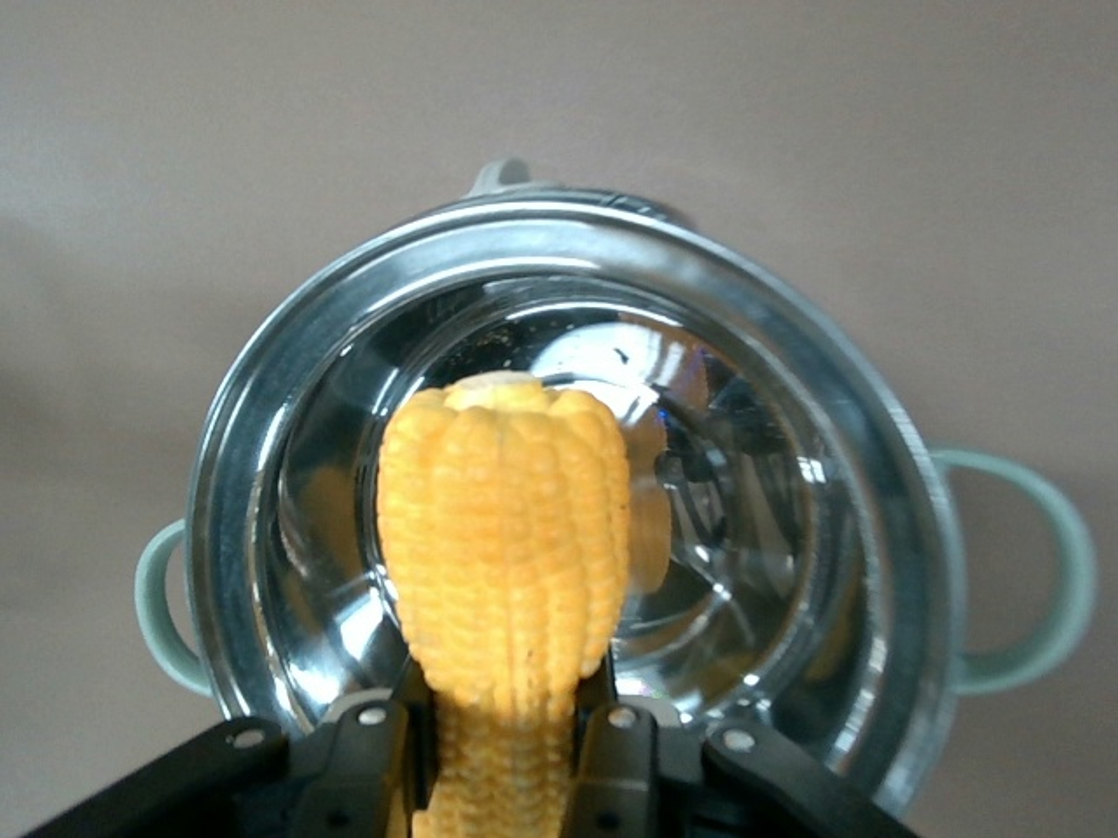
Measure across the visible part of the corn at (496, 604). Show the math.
Actual span ~ 4.2 cm
Endpoints: (397, 604), (621, 604)
Apparent span = 621 - 397 = 224 px
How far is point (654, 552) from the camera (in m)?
0.29
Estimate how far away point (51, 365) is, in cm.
39.5
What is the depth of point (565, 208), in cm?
18.9
